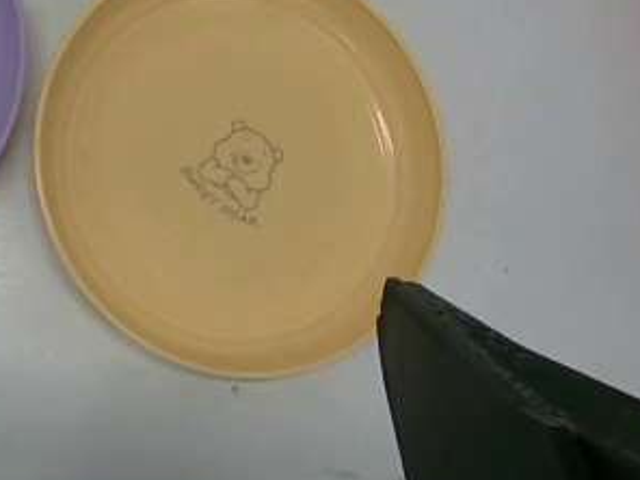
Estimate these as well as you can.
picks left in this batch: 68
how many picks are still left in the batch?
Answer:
There are 68 picks left in the batch.
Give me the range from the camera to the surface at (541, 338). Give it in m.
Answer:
0.469 meters.
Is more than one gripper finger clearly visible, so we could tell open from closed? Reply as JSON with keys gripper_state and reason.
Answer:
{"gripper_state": "unclear", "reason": "only one dark part of the gripper is clearly visible"}
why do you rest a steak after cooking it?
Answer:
Resting lets the juices settle back into the meat so less runs out when you cut it.
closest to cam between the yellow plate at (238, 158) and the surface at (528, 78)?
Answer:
The yellow plate at (238, 158).
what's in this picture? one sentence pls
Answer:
A round yellow plate with a bear drawing sits on a pale surface, with a dark gripper part at the lower right and a bit of a purple object at the left edge.
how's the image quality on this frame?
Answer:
Slightly soft and low-res
